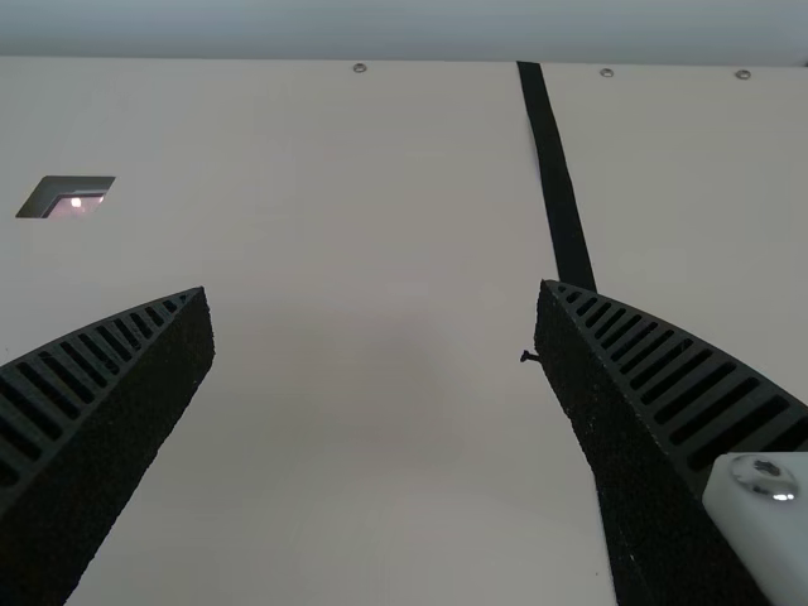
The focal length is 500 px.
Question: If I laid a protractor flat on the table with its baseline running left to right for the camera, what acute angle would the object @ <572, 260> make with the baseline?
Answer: 88°.

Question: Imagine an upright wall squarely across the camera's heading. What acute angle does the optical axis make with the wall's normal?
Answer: 53°.

